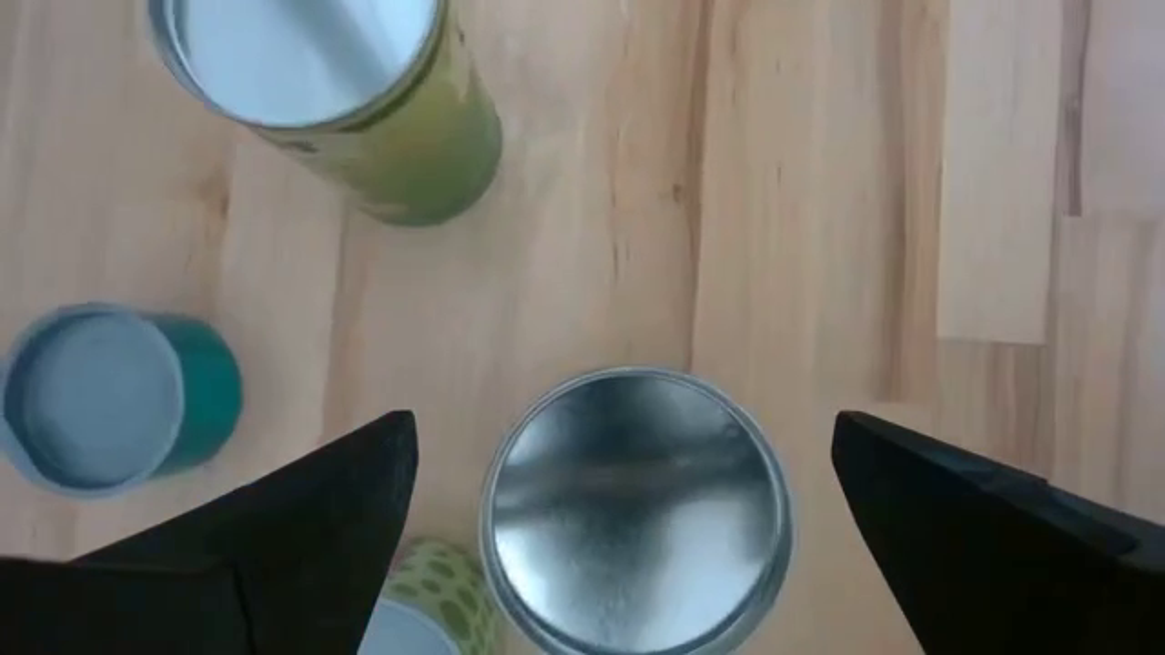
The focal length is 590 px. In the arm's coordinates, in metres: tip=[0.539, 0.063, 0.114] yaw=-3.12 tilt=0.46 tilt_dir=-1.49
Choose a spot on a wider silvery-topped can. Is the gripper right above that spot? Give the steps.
Wider silvery-topped can: at (638, 517)
Where the gripper would land: (631, 426)
Error right in the image ≈ 0.002 m
Error up in the image ≈ -0.020 m
Image right, in the arm's axes = (cos(yaw), sin(yaw)) = (cos(-3.12), sin(-3.12)) = (-1.000, -0.022)
Image up, in the arm's axes = (-sin(yaw), cos(yaw)) = (0.022, -1.000)
Move = error right · image right + error up · image up = 0.002 · (-1.000, -0.022) + (-0.020) · (0.022, -1.000) = (-0.002, 0.020) m
Goal = tip + move = (0.539, 0.063) + (-0.002, 0.020) = (0.537, 0.083) m
Length of the move = √((-0.002)² + 0.020²) = 0.02010 m
Lined up (within 0.02 m)? 0.02010 ≥ 0.02, so no
